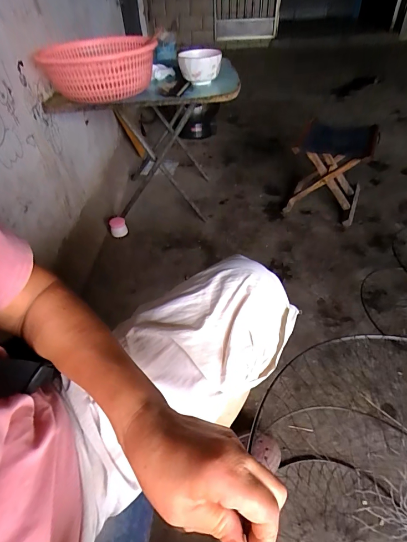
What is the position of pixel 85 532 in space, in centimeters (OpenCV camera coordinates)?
(-12.0, 26.5, 31.5)

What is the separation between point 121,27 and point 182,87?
120.2cm

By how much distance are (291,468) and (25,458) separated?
53.9 centimetres

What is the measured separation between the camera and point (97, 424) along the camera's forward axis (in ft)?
1.239

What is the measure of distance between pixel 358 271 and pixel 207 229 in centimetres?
54.3

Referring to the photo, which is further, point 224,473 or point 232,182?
point 232,182

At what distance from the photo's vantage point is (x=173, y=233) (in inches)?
47.74

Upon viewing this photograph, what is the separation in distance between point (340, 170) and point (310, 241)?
26.0 cm

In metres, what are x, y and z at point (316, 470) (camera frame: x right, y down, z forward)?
(0.224, 0.397, 0.619)

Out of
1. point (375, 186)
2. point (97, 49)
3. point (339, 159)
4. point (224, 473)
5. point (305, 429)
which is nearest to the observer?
point (224, 473)

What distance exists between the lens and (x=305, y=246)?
1123 mm

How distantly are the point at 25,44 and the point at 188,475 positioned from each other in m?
1.076

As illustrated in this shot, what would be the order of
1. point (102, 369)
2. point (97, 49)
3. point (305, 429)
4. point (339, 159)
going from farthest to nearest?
1. point (339, 159)
2. point (97, 49)
3. point (305, 429)
4. point (102, 369)

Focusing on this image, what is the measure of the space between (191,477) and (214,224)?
1.065 meters

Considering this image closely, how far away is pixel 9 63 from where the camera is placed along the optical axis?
76.8 centimetres

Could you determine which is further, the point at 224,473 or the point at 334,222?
the point at 334,222

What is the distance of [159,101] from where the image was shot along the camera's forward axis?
0.835 m

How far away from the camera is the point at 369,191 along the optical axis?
140.9 cm

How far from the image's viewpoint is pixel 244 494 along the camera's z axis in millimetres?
206

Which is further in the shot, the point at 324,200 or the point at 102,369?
the point at 324,200

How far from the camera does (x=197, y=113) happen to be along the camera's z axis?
1.631 metres

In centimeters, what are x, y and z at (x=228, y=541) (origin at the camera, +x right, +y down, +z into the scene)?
(1.7, 18.6, 21.5)

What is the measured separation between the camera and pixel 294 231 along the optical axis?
117.7 centimetres
